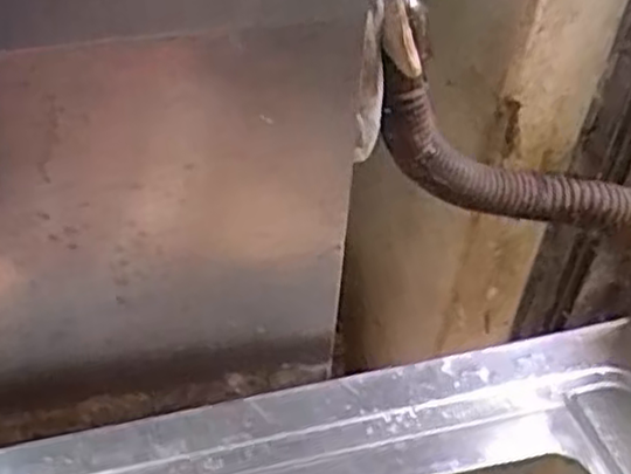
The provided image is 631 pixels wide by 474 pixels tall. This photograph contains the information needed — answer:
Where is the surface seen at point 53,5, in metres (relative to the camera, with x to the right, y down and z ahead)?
(-0.110, -0.097, 0.339)

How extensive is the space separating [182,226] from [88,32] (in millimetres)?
141

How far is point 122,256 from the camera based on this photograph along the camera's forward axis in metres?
0.471

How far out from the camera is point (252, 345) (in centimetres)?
56.0

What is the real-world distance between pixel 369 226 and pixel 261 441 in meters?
0.370

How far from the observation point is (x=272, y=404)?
0.554 m

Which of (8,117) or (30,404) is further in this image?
(30,404)

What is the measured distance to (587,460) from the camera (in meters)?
0.553

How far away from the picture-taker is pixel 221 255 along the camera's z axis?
49.1 cm

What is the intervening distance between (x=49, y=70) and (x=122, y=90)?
0.116 feet

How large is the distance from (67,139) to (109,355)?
7.10 inches

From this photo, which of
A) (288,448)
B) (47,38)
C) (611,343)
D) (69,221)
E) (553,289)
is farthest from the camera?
(553,289)

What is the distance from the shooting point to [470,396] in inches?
22.55

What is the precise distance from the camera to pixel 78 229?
449mm

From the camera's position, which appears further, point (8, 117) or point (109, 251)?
point (109, 251)

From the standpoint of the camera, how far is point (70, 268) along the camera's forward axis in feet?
1.538

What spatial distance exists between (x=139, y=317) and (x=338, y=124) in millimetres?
180

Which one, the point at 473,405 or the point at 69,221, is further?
the point at 473,405

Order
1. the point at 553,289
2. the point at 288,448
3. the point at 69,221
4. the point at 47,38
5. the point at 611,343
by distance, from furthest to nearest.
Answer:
the point at 553,289, the point at 611,343, the point at 288,448, the point at 69,221, the point at 47,38

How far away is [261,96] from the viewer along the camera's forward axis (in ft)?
1.332

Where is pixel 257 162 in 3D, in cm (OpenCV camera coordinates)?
(-3.0, -3.9, 43.9)

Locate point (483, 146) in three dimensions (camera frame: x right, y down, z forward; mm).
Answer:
(120, -66, 621)

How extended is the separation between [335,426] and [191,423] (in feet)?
0.304
